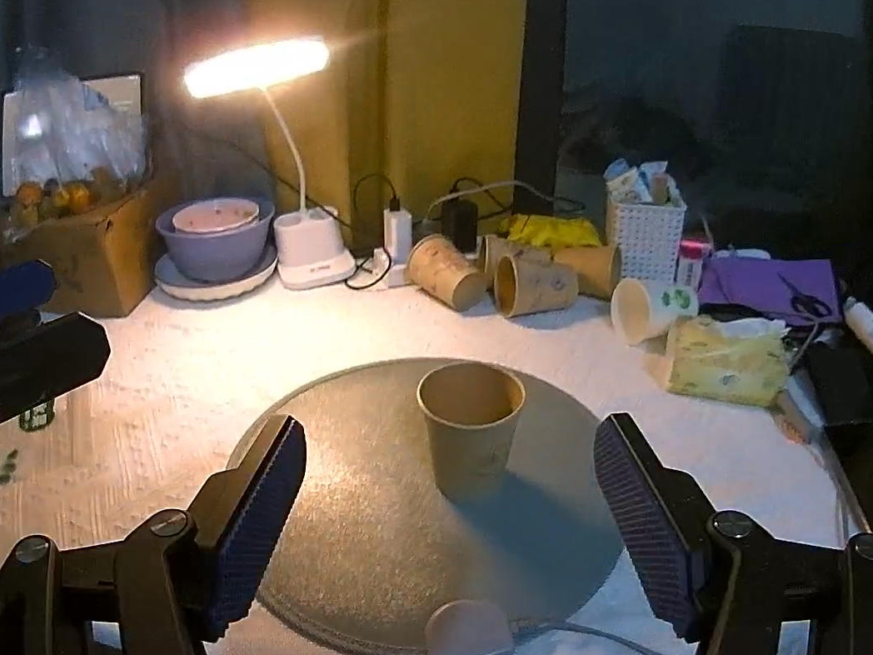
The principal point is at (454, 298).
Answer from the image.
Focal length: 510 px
Give the position of the paper cup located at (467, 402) in the camera frame (x forward, y left, z up), in cm.
(36.5, -1.3, -8.4)

Find the yellow tissue pack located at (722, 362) in the camera frame (x forward, y left, z up) and report its coordinates in cm.
(42.7, -25.4, -7.1)

Give the position of the desk lamp in the camera frame (x forward, y left, z up), in cm.
(67.6, 18.7, 4.5)

